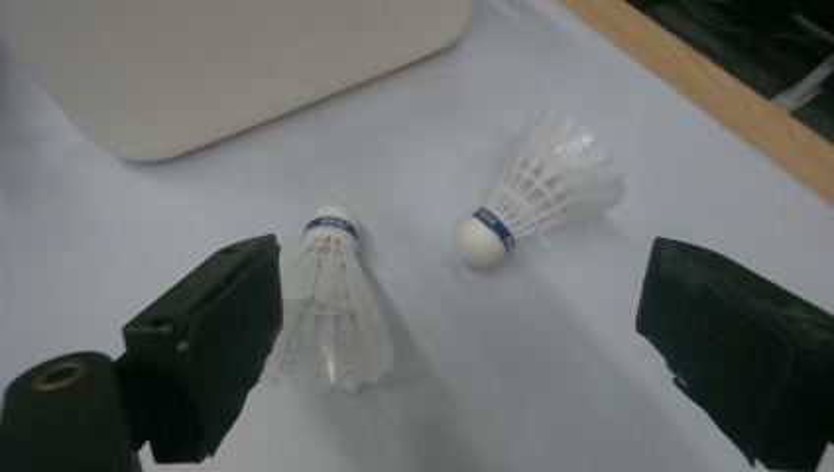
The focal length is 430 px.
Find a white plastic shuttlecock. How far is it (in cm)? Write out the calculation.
Location: (335, 345)
Endpoints: (331, 387), (339, 206)
Size in pixels = √((339 − 331)² + (387 − 206)²) = 181 px
Real size ≈ 7.9 cm
Depth = focal length × real size ÷ size in pixels = 430 × 7.9 ÷ 181 = 18.8 cm
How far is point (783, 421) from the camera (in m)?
0.06
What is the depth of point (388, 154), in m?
0.25
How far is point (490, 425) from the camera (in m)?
0.18
